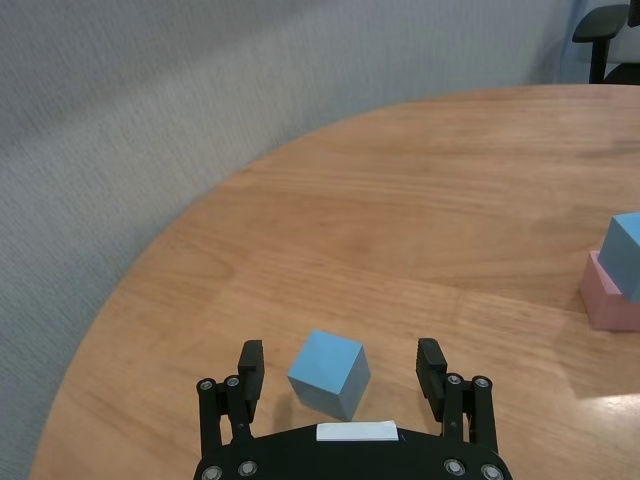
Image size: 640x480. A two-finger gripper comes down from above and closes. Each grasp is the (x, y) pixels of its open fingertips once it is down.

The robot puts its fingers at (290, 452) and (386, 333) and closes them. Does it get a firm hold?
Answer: Yes

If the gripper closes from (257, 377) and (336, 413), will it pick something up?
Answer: No

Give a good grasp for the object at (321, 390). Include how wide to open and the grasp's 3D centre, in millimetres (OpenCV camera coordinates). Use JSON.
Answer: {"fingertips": [[308, 447], [354, 330]], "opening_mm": 70, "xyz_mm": [10, 75, 211]}

